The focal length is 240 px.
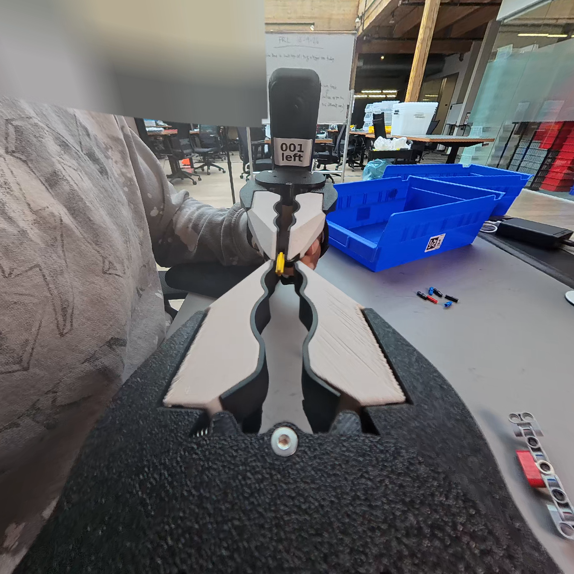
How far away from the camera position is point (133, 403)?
63 millimetres

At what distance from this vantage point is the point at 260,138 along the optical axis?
2.809 metres

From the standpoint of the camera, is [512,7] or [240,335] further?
[512,7]

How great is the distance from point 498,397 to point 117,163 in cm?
44.5

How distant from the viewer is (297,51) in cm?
191.8

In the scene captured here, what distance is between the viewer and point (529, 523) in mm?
149

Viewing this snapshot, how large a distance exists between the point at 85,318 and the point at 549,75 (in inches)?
245.35

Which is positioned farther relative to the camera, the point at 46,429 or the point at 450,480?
the point at 46,429

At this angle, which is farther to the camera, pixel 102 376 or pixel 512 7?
pixel 512 7

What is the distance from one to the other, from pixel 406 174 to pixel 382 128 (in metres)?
2.843

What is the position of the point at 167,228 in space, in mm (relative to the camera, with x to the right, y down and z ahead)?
(-186, -91, 375)

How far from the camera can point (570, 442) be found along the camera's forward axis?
0.613 feet

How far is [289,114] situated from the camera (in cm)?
22.0

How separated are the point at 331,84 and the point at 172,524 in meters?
2.701

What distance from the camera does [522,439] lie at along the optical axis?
0.189 metres

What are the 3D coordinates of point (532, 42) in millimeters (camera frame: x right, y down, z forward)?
(3930, -3911, 3849)

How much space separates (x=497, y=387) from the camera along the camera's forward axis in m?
0.226

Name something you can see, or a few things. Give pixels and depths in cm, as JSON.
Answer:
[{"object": "black power brick", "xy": [534, 231], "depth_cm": 48.4}]
